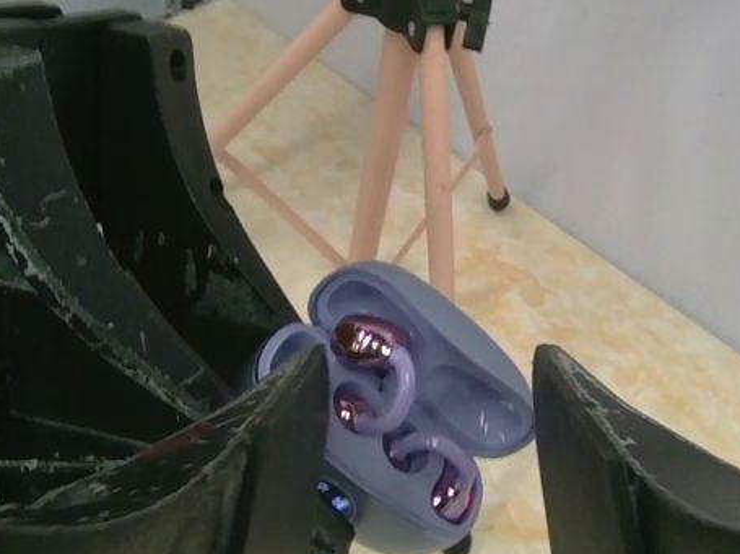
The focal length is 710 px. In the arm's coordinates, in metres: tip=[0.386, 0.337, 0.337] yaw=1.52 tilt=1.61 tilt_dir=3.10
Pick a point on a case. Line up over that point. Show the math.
Case: pixel (483, 415)
Spot straight below the gripper: (421, 387)
Error right in the picture ≈ 0.017 m
Error up in the picture ≈ 0.000 m
Picture right, in the arm's axes = (cos(yaw), sin(yaw)) = (cos(1.52), sin(1.52)) = (0.051, 0.999)
Picture up, in the arm's axes = (-sin(yaw), cos(yaw)) = (-0.999, 0.051)
Move = error right × picture right + error up × picture up = 0.017 × (0.051, 0.999) + 0.000 × (-0.999, 0.051) = (0.001, 0.017) m
Target = tip + move = (0.386, 0.337) + (0.001, 0.017) = (0.387, 0.354) m
Distance to move = √(0.001² + 0.017²) = 0.017 m
Lined up to begin with (within 0.02 m)? 0.017 < 0.02, so yes
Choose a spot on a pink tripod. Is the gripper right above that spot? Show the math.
Pink tripod: pixel (438, 114)
Spot straight below the gripper: (421, 387)
Error right in the picture ≈ 0.014 m
Error up in the picture ≈ 0.190 m
Picture right, in the arm's axes = (cos(yaw), sin(yaw)) = (cos(1.52), sin(1.52)) = (0.051, 0.999)
Picture up, in the arm's axes = (-sin(yaw), cos(yaw)) = (-0.999, 0.051)
Move = error right × picture right + error up × picture up = 0.014 × (0.051, 0.999) + 0.190 × (-0.999, 0.051) = (-0.189, 0.024) m
Target = tip + move = (0.386, 0.337) + (-0.189, 0.024) = (0.197, 0.361) m
Distance to move = √((-0.189)² + 0.024²) = 0.191 m
Lined up (within 0.02 m)? 0.191 ≥ 0.02, so no
